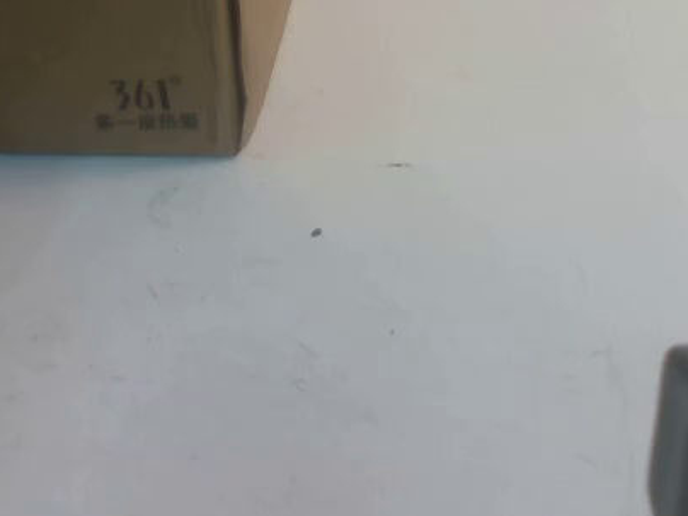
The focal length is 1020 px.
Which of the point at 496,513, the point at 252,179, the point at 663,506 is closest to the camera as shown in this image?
the point at 663,506

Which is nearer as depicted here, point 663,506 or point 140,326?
point 663,506

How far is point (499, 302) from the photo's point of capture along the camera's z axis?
317 mm

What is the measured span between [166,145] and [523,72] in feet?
0.489

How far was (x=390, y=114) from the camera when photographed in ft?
1.294

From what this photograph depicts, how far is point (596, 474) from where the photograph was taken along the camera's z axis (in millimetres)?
269

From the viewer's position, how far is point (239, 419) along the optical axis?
0.937 ft

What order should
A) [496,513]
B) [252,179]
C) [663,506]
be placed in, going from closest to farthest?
[663,506], [496,513], [252,179]

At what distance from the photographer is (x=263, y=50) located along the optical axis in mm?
384

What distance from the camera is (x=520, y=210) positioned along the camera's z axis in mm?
350

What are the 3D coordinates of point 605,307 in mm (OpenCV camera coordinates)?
(80, 15, 314)

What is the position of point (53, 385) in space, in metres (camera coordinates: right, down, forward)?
(-0.084, 0.037, 0.298)

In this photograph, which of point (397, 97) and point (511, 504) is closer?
point (511, 504)

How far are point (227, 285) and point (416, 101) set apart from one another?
121 mm

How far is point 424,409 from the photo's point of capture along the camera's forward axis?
0.287 meters

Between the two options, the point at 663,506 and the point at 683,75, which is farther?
the point at 683,75

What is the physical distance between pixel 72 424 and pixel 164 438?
2.7 cm

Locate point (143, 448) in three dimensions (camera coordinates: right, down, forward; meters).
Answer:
(-0.054, 0.052, 0.279)

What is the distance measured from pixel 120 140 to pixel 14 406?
11.1 cm

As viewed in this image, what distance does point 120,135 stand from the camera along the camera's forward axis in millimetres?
360

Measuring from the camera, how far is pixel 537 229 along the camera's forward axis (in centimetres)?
34.2

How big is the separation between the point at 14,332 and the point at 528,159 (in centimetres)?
18.7

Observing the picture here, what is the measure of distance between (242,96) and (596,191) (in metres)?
0.127
